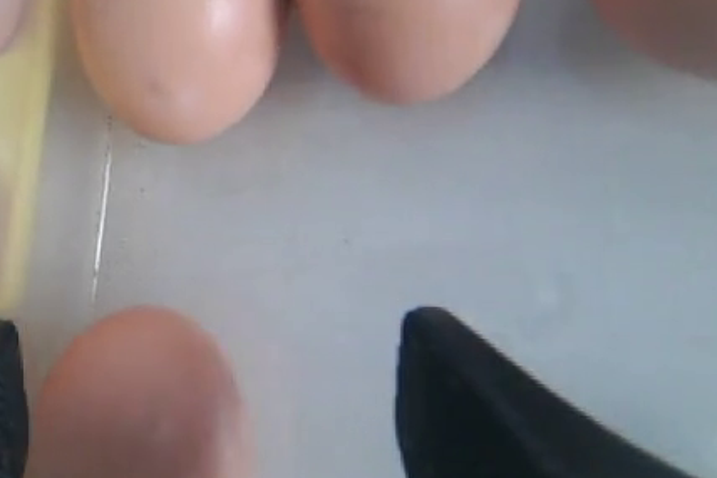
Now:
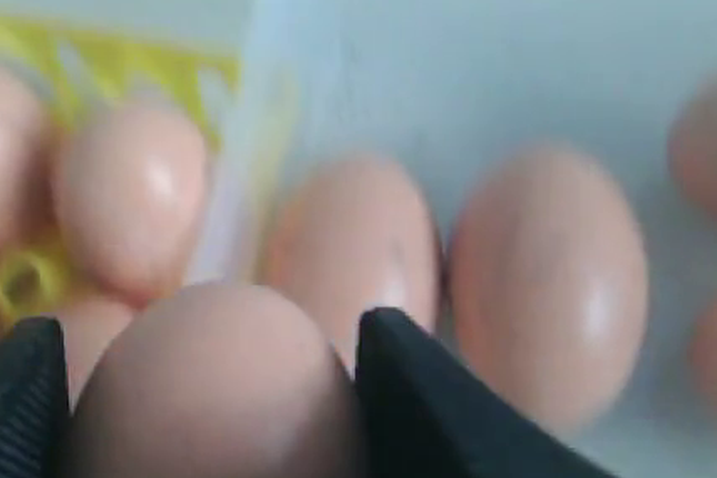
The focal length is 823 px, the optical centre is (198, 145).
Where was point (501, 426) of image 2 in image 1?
on the gripper
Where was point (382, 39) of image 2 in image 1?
out of view
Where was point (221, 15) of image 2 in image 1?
out of view
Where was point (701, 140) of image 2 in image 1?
out of view
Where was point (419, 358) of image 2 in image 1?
on the gripper
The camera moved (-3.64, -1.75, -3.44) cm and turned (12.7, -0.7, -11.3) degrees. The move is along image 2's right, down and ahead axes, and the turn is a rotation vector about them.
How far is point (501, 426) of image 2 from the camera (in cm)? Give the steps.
In image 1: it moves with the camera, so can't triangulate
Estimated depth ≈ 8.4 cm
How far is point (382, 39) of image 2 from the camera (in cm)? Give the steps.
In image 1: out of view, so can't triangulate
Estimated depth ≈ 24.8 cm
